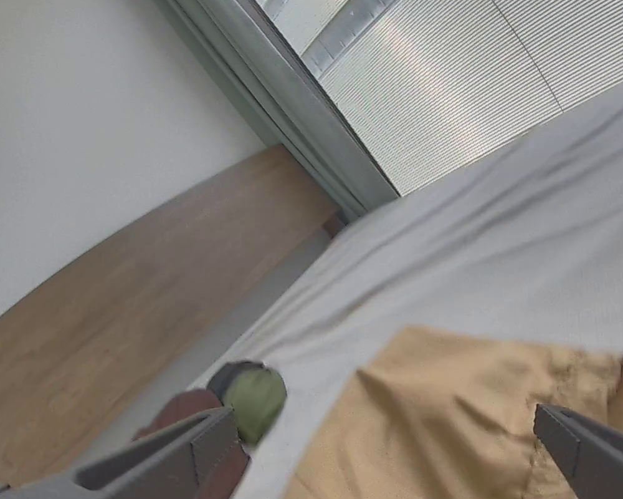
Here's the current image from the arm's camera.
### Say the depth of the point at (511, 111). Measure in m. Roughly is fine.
Maybe 0.85 m.

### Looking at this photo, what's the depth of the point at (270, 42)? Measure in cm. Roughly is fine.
It's roughly 115 cm from the lens.

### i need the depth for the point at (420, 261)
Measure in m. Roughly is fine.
It's roughly 0.49 m from the lens.

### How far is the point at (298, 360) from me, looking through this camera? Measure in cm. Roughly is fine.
Close to 52 cm.

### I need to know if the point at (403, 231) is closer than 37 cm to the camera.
No

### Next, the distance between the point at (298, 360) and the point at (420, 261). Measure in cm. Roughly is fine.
Close to 26 cm.

